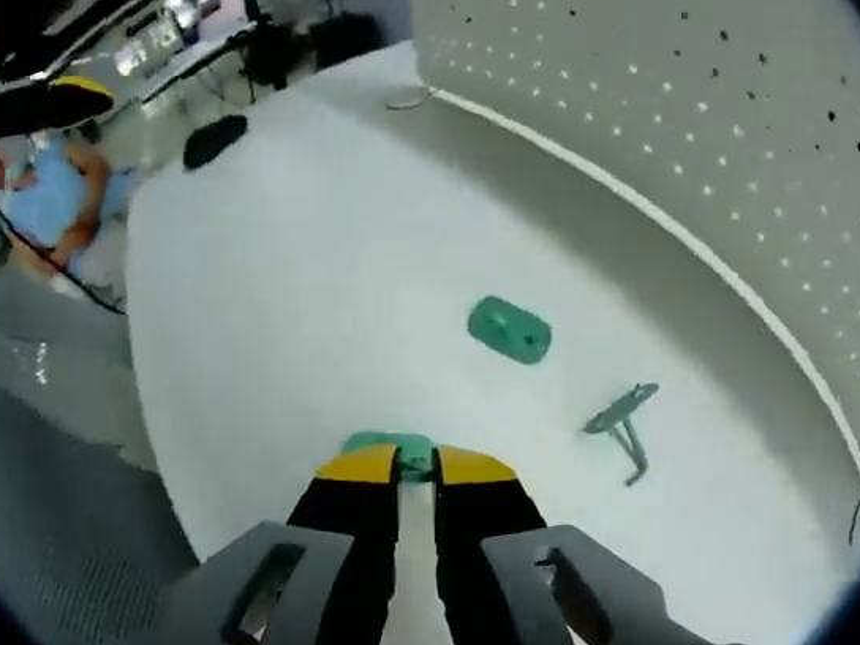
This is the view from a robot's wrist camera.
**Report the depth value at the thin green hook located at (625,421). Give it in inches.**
It's roughly 5.1 in from the lens.

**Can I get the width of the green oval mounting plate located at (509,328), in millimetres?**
25 mm, roughly.

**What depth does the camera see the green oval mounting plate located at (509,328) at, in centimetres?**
About 16.6 cm.

